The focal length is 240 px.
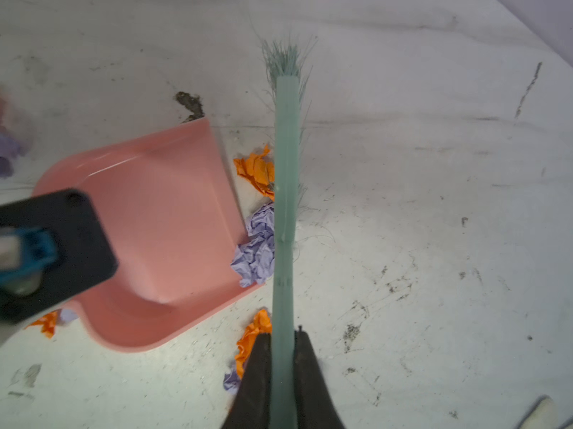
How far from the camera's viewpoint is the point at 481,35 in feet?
0.88

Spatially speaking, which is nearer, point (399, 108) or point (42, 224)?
point (42, 224)

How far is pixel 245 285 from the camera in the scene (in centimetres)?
22.4

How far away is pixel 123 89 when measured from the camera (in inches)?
7.79

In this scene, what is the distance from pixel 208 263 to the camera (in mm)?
218

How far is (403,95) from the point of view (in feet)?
0.83

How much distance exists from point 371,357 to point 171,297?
206 millimetres

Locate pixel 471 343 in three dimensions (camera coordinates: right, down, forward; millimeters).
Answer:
(208, 136, 282)

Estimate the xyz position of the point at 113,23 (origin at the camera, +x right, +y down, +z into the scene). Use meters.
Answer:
(-0.146, -0.151, 0.194)

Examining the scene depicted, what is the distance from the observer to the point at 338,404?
251mm

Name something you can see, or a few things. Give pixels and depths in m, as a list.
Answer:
- teal brush (283, 222): 0.093 m

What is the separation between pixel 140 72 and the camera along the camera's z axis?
200 millimetres

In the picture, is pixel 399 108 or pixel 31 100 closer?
pixel 31 100

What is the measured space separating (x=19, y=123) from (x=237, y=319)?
236 mm

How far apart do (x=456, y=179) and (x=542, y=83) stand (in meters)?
0.16

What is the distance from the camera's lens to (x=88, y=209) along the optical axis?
0.261 feet

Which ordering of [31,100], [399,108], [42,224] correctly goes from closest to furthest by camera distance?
[42,224], [31,100], [399,108]

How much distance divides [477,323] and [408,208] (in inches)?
5.92
